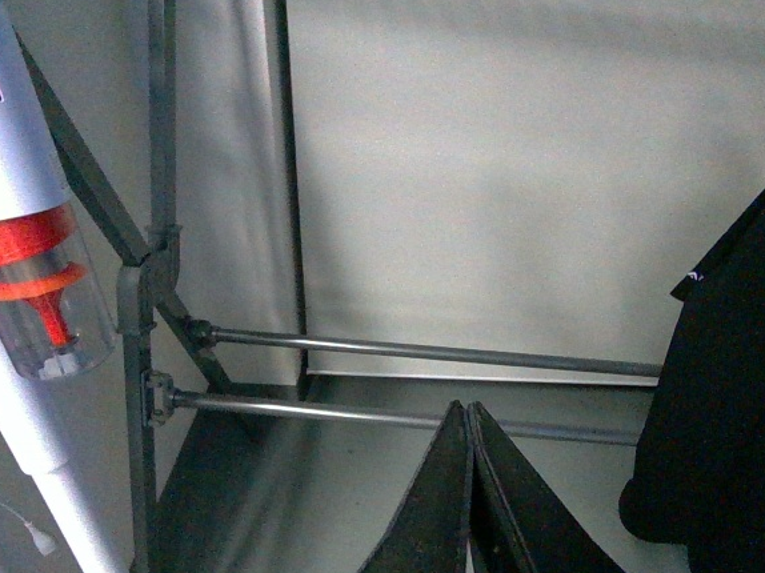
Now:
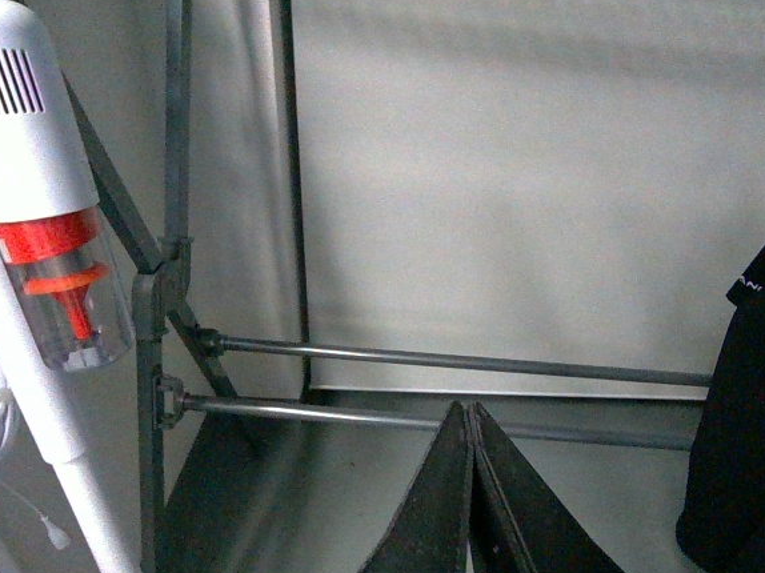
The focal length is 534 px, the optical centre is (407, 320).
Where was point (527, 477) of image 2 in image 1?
on the gripper
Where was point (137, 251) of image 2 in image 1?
[121, 243]
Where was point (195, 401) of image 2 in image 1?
[186, 398]
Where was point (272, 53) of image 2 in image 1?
[263, 29]
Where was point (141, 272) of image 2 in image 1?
[127, 264]
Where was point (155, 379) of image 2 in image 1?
[144, 374]
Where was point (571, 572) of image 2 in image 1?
on the gripper
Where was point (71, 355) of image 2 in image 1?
[46, 362]
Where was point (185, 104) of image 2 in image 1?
[170, 85]
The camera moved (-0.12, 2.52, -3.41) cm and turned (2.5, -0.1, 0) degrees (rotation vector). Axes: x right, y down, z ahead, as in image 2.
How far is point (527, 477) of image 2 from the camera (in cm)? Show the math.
In image 1: it moves with the camera, so can't triangulate
Depth by eye ≈ 7.8 cm
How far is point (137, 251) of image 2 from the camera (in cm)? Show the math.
In image 1: (121, 243)
Lens distortion: small
Without the rotation = (121, 243) rotated by (-2.5, 0.1, 0) degrees = (124, 267)
Parallax in y = 267 - 251 = 16 px
Pixels from centre = 267 - 320 = -53 px
Depth = (focal length · move down - pixels from centre · move ahead) / parallax = (534 · 2.52 - (-53) · (-3.41)) / 16 = (1345.68 - 180.73) / 16 = 1164.95 / 16 = 72.8 cm
